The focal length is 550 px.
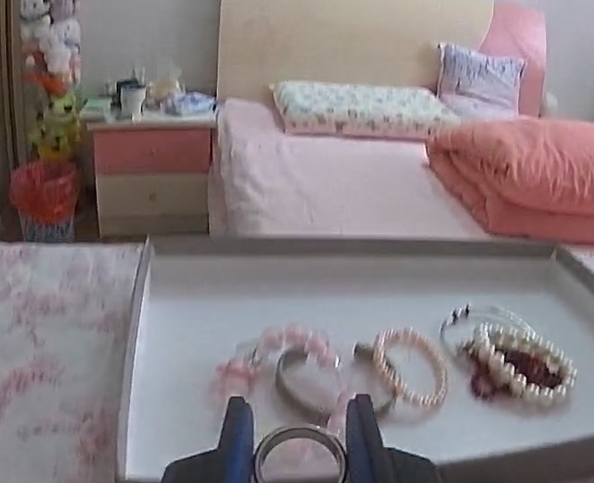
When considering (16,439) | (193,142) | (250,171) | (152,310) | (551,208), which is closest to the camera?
(16,439)

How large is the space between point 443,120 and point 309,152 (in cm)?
55.5

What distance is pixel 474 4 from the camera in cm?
218.8

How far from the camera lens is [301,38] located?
2.13m

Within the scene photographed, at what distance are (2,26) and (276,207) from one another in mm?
1480

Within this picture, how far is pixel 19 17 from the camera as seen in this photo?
1888 mm

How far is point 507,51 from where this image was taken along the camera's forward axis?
7.482 ft

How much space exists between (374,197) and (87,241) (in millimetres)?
1162

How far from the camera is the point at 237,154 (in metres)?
1.64

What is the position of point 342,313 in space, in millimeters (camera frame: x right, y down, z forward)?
(30, 47, 358)

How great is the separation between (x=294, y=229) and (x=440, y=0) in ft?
5.03

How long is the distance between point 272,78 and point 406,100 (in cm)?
54.7

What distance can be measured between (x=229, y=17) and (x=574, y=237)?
152.1cm

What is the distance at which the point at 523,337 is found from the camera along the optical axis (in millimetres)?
333

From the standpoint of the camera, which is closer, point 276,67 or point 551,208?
point 551,208

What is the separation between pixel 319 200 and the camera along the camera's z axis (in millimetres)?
1358

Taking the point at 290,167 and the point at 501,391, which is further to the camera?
the point at 290,167

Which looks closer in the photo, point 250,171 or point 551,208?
point 551,208

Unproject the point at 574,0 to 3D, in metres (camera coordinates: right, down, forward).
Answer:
(1.377, -1.228, 2.301)

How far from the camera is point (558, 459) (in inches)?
8.61

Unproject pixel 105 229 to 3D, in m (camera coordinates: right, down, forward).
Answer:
(-0.735, -0.051, 2.022)

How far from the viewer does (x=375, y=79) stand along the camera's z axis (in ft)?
7.36

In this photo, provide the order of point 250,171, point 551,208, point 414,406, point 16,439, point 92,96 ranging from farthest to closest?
point 92,96 → point 250,171 → point 551,208 → point 414,406 → point 16,439
